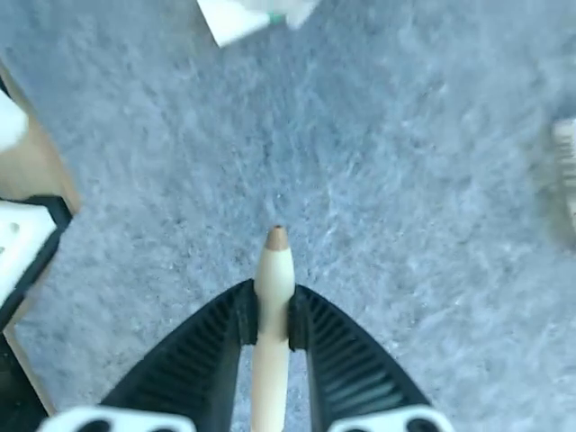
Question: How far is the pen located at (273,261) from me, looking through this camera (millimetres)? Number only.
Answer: 121

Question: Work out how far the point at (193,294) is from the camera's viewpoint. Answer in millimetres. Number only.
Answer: 170

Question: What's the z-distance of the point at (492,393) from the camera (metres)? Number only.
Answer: 0.183

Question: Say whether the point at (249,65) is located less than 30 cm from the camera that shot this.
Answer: Yes

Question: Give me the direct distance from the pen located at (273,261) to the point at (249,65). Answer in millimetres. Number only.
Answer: 82

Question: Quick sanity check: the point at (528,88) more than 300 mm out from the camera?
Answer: No

